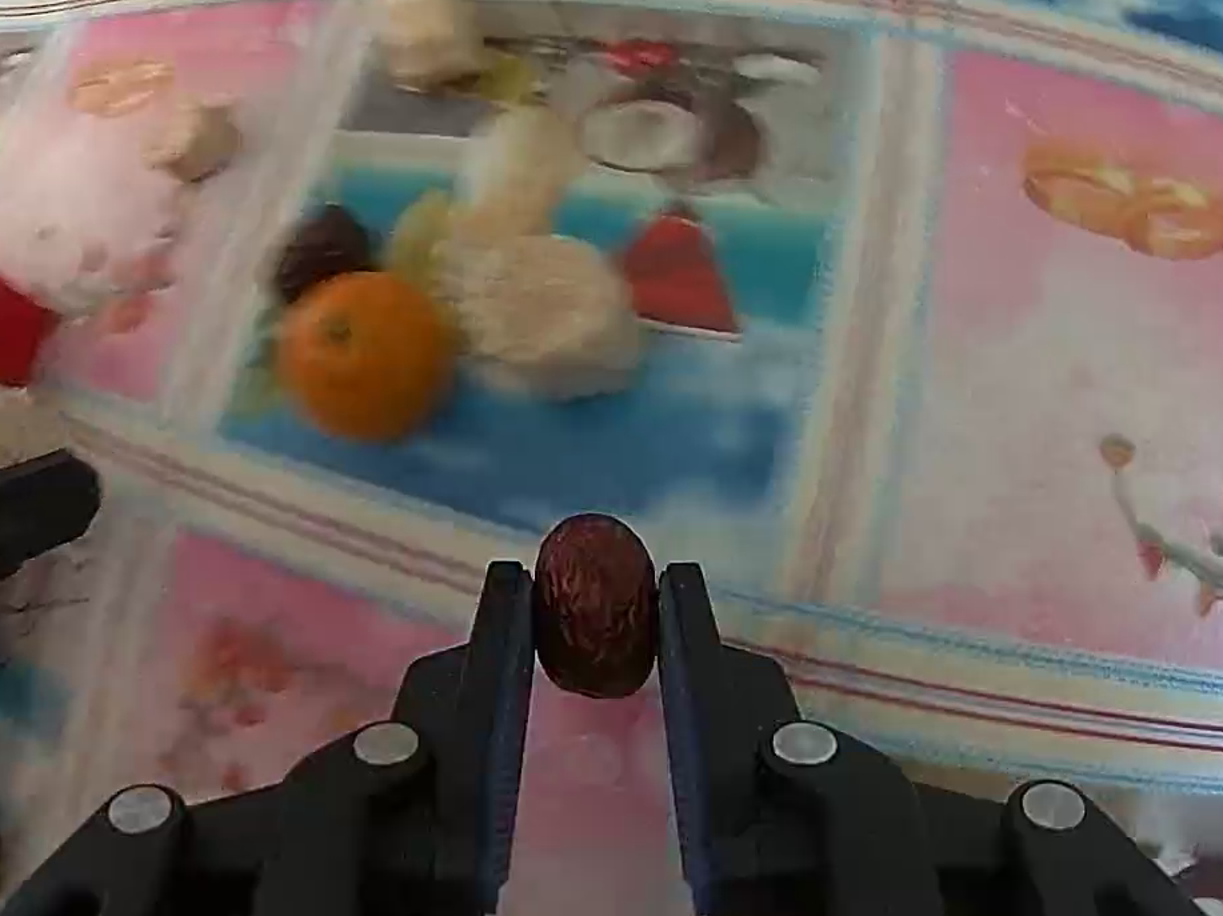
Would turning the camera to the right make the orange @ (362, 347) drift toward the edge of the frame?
yes
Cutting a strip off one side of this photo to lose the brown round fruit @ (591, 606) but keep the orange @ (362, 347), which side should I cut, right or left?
right
